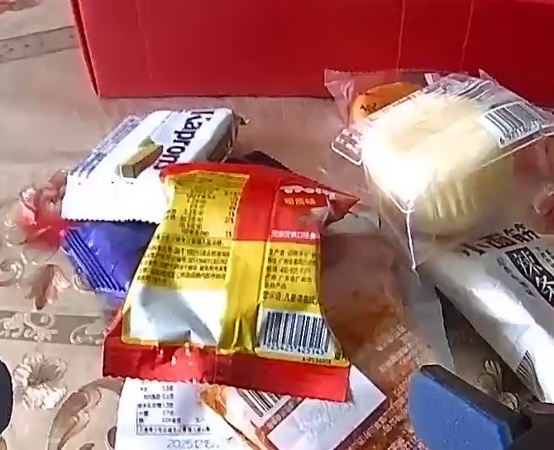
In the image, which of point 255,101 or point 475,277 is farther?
point 255,101

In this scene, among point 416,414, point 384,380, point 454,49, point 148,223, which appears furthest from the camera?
point 454,49

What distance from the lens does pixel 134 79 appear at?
12.67 inches

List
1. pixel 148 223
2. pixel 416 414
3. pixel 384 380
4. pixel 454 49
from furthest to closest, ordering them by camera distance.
pixel 454 49, pixel 148 223, pixel 384 380, pixel 416 414

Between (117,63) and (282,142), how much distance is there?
0.322ft

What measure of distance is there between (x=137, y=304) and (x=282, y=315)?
0.148 ft

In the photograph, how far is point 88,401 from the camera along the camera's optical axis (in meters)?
0.213

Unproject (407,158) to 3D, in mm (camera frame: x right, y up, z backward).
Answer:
(47, 24, -217)

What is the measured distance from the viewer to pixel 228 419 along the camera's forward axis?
7.46 inches

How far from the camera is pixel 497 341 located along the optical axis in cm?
20.8

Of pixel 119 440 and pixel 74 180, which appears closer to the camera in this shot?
pixel 119 440

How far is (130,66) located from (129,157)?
0.269ft

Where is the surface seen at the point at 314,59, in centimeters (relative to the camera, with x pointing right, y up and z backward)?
(2.0, 8.5, -31.0)

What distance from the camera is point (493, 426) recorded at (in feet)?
0.335

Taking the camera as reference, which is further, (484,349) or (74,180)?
(74,180)

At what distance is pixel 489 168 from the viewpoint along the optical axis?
208 mm

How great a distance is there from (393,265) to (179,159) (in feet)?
0.316

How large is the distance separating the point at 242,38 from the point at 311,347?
17.7 cm

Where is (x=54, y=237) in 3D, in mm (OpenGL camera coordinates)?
(-98, -6, -263)

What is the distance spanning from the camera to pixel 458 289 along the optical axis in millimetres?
218

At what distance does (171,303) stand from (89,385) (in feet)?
0.190

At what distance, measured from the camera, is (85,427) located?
20.6cm

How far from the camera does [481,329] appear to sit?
0.703 ft
